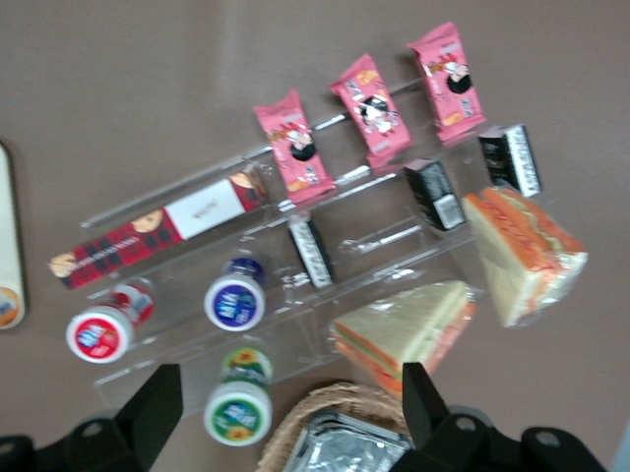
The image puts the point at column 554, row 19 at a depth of 49.1 cm.
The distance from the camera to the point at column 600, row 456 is 64.9 cm.
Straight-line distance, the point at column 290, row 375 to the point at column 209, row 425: 10.7 cm.
